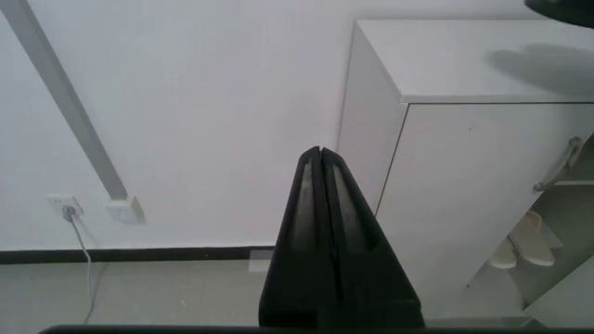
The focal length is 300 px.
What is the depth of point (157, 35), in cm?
59.9
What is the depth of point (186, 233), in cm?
100.9
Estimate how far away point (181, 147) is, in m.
0.777
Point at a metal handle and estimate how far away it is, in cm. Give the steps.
Location: (576, 143)
Edge pixels: (541, 191), (582, 140)
Size in pixels = √((582 − 541)² + (191 − 140)²) = 65 px
True size ≈ 9.7 cm
Depth = focal length × true size / size in pixels = 300 × 9.7 / 65 = 44.8 cm
